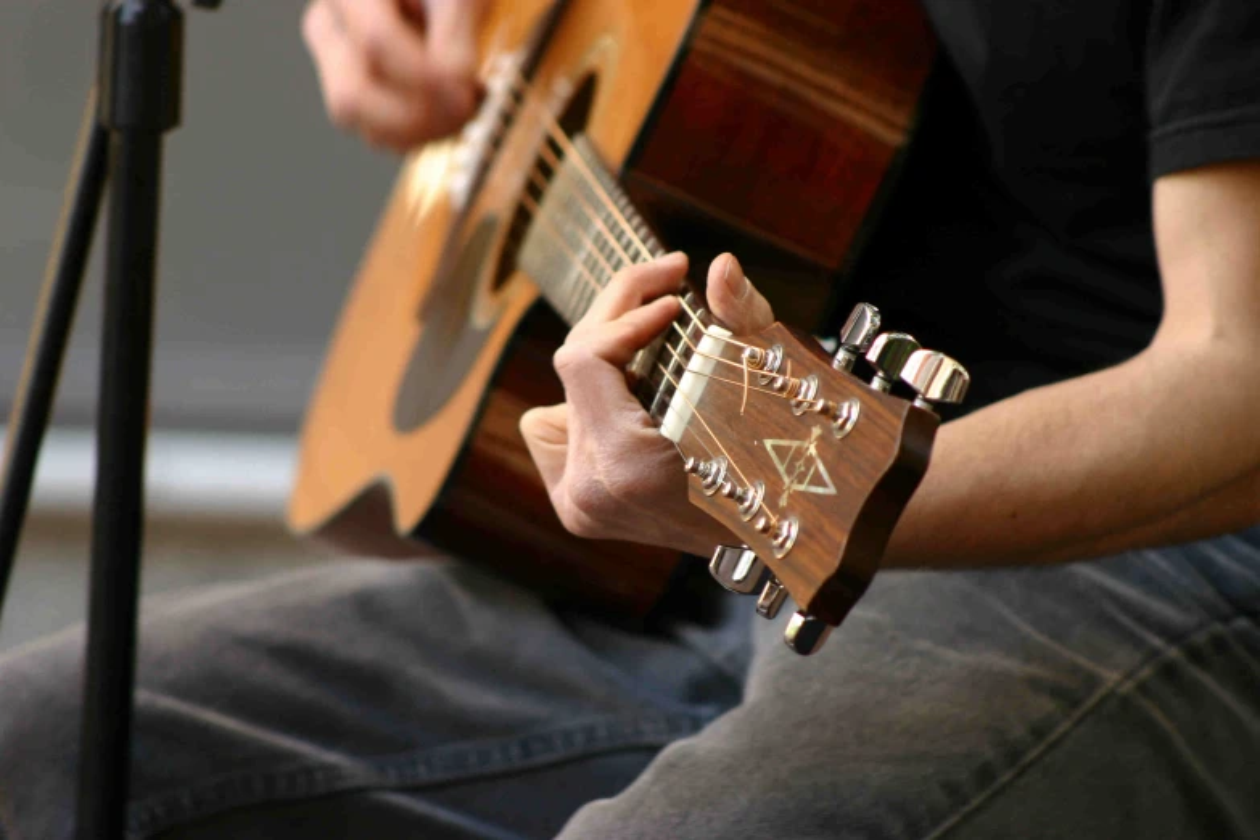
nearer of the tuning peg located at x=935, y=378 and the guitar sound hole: The tuning peg
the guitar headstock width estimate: 8.2 centimetres
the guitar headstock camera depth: 66.1 centimetres
